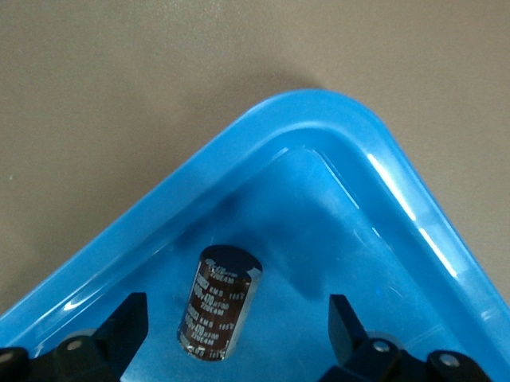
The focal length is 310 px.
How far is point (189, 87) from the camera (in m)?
0.139
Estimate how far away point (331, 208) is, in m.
0.149
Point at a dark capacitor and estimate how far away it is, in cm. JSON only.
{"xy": [217, 303], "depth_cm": 13.1}
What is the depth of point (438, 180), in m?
0.145
